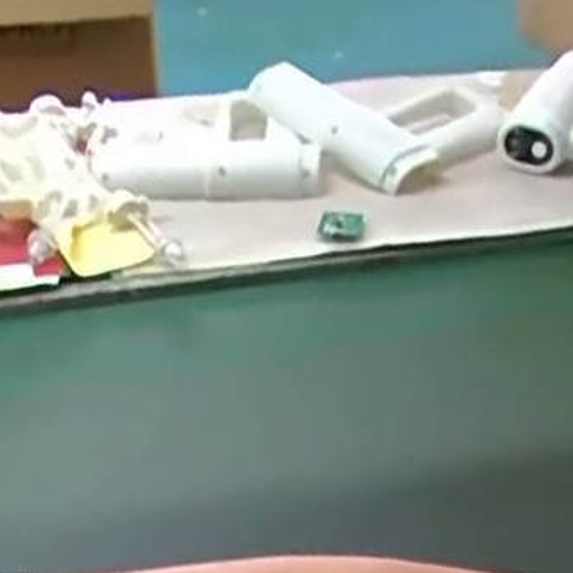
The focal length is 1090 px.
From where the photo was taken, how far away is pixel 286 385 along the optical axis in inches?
35.47

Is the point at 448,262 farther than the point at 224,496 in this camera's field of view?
Yes

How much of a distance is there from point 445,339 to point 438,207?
0.126 metres

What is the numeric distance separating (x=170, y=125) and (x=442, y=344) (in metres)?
0.359

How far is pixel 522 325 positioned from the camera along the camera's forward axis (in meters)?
0.883

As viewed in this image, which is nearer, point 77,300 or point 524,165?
point 77,300

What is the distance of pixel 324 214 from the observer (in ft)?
3.075

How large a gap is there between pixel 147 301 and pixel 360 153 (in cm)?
26.2

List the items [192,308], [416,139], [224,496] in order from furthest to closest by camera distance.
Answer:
[416,139] > [192,308] > [224,496]

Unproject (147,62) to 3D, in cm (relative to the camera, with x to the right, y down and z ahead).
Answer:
(-20.5, -33.0, 160.6)

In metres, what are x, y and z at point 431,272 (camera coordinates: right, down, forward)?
(0.120, -0.011, 0.903)

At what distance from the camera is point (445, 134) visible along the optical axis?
992 mm

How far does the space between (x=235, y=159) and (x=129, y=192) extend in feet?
0.426

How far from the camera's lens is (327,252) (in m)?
0.898

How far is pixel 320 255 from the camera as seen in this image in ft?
2.922

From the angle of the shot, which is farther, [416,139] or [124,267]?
[416,139]

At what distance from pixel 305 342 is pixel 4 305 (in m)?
0.243

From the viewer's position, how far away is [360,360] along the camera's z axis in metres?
0.908

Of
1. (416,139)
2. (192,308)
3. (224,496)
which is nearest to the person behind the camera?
(224,496)

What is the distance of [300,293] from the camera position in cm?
87.8

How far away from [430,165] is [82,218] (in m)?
0.315

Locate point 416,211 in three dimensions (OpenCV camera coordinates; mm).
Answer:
(113, -65, 948)

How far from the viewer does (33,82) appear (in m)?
1.600
